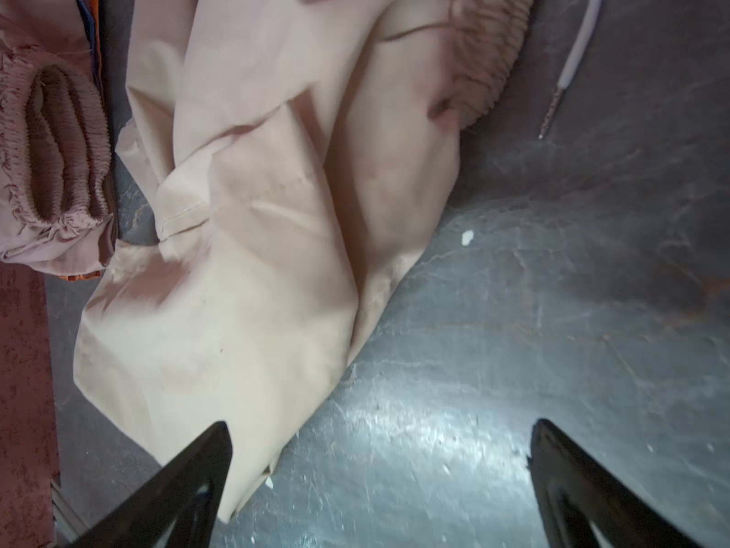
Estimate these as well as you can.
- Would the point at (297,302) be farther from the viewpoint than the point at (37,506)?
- no
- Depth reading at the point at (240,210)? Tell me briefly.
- It's about 0.12 meters away.
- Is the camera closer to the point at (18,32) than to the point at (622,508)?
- no
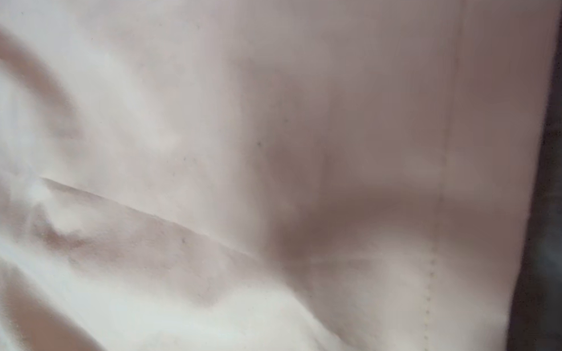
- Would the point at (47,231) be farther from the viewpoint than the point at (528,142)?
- yes
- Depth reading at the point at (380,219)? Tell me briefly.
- It's about 0.13 meters away.
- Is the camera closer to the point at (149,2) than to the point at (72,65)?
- yes
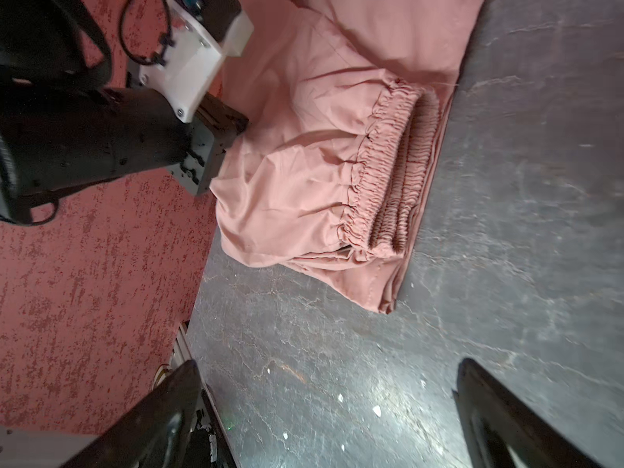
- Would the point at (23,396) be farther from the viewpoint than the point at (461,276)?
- yes
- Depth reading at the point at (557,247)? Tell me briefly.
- It's about 0.18 meters away.
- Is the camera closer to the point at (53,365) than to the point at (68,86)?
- no
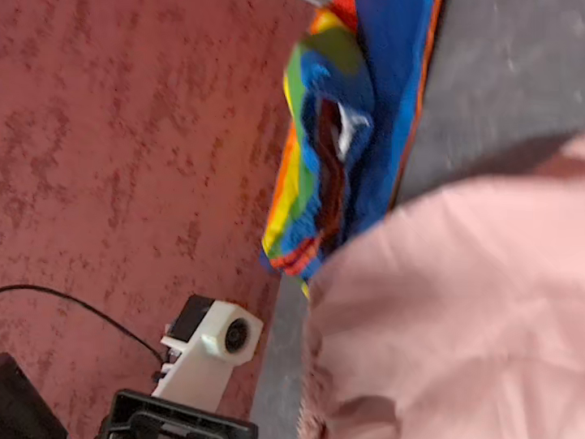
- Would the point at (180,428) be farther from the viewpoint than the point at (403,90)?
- no
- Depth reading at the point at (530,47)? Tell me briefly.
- It's about 0.33 meters away.
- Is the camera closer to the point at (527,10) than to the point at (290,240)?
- yes
